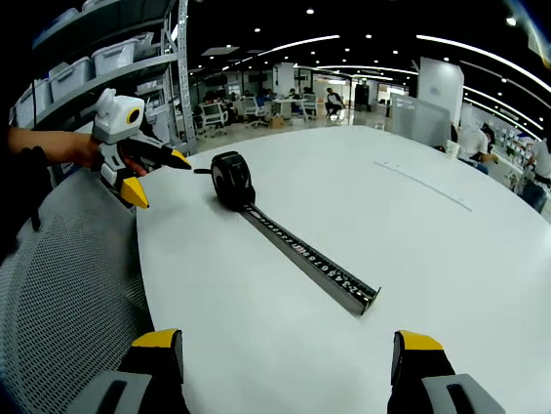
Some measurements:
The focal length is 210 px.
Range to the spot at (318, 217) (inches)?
11.8 in

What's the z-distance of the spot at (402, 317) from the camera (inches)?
6.0 in

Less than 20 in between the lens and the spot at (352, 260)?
yes

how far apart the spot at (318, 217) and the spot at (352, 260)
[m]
0.093 m

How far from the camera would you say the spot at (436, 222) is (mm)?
280 mm

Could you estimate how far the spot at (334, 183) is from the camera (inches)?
15.5 in

